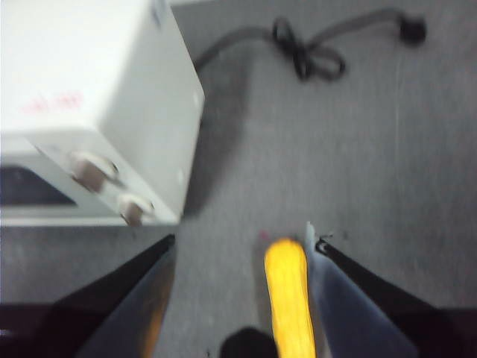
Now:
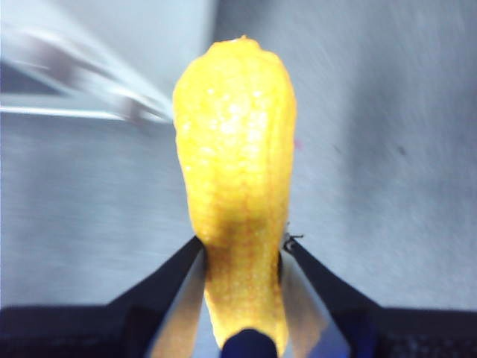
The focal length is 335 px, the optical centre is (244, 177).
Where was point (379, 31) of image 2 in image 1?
[312, 150]
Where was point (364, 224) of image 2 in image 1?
hidden
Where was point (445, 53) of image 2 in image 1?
[360, 161]
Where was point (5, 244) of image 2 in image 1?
out of view
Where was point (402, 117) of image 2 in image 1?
[338, 208]
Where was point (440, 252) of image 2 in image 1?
hidden
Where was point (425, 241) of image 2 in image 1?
hidden
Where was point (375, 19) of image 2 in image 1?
[307, 142]
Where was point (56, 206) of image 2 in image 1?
hidden
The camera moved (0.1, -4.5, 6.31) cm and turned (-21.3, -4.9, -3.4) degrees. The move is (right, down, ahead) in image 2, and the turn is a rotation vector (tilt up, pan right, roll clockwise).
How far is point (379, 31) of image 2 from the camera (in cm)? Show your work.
In image 1: (312, 150)
Lens distortion: small
Without the rotation = (312, 150) rotated by (21.3, 4.9, 3.4) degrees = (358, 18)
Shift in x = 358 - 379 = -21 px
Pixels from centre = 358 - 244 = 114 px
Depth = (focal length * move right - pixels from centre * move ahead) / shift = (335 * 0.1 - 114 * 6.31) / (-21) = (33.5 - 719.34) / (-21) = -685.84 / (-21) = 32.7 cm
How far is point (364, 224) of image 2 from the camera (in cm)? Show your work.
In image 1: hidden, so can't triangulate
Depth by eye: about 29.6 cm
